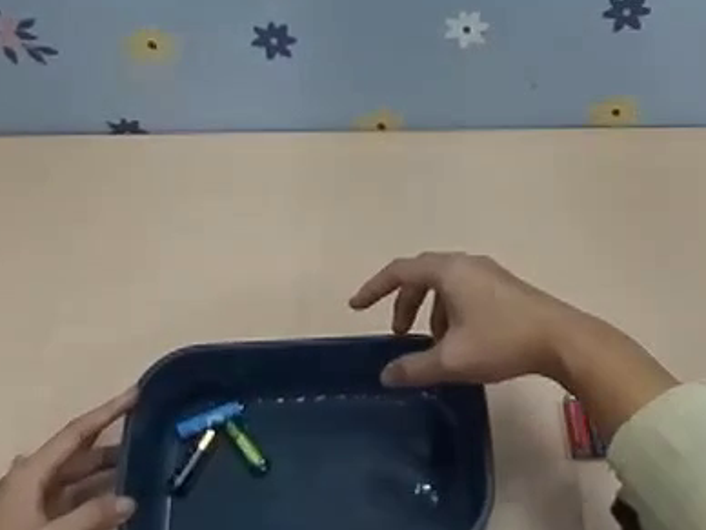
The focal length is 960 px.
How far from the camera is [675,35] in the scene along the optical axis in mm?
801

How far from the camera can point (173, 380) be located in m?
0.72

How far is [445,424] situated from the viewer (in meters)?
0.69

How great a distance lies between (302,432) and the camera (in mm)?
719

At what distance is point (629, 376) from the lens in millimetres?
507

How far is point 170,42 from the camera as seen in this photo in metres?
0.83
